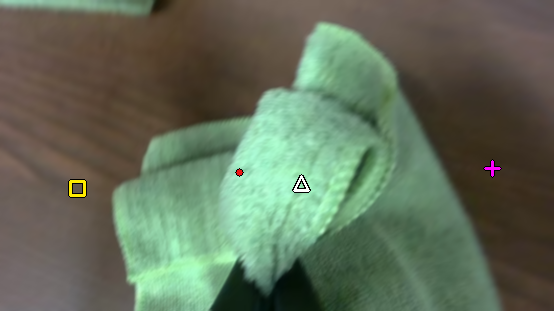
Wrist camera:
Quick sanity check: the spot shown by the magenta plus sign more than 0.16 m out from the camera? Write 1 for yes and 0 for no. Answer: 1
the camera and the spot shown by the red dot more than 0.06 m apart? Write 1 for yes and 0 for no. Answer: 1
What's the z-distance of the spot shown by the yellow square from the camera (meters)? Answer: 0.206
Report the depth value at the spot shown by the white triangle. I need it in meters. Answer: 0.079
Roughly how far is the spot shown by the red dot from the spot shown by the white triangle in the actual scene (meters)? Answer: 0.018
